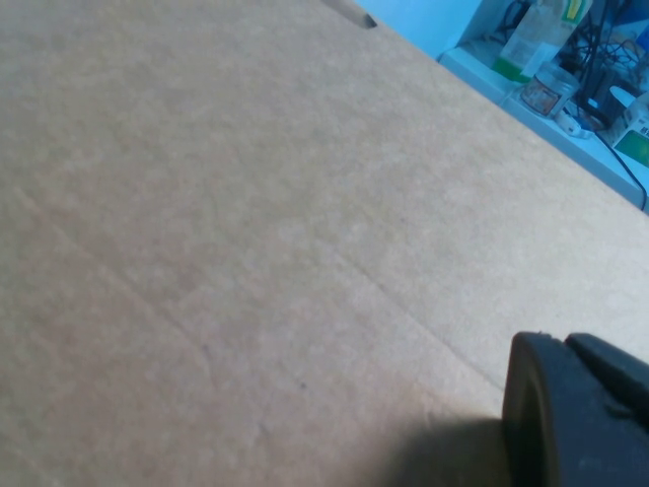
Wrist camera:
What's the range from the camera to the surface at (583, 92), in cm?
It's about 140.3 cm away.

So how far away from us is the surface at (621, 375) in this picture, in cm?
Estimated at 9.7 cm.

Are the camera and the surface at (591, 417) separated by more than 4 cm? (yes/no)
Yes.

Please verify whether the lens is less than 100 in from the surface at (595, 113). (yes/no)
Yes.

